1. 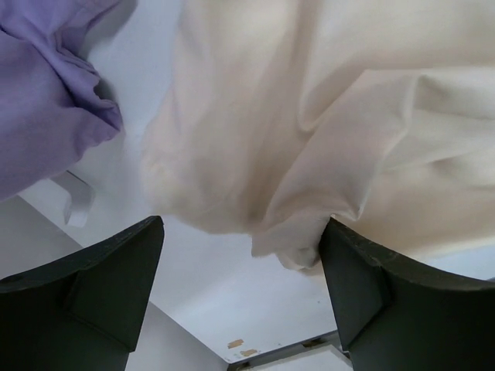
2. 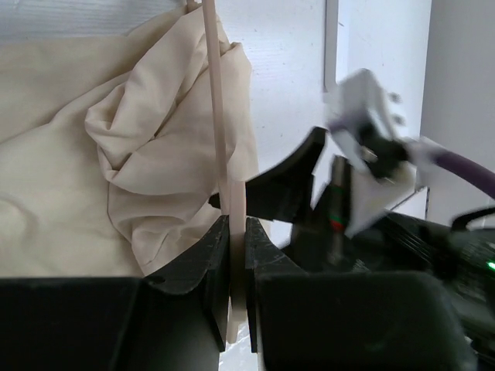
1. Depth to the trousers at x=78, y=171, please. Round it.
0.24 m
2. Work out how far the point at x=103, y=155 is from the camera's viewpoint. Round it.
0.24 m
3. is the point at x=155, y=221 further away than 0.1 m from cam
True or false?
true
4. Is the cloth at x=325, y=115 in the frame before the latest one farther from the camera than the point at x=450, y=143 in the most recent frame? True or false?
false
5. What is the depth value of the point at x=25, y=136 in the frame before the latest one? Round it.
0.15 m
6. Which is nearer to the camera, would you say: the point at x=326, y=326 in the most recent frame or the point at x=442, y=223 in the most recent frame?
the point at x=326, y=326 in the most recent frame
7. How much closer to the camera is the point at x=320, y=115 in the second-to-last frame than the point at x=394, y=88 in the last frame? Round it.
0.41 m
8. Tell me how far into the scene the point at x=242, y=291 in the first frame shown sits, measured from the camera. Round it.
0.29 m
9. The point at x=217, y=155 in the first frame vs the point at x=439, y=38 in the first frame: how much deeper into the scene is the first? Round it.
0.04 m
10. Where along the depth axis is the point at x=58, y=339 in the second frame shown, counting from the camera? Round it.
0.03 m
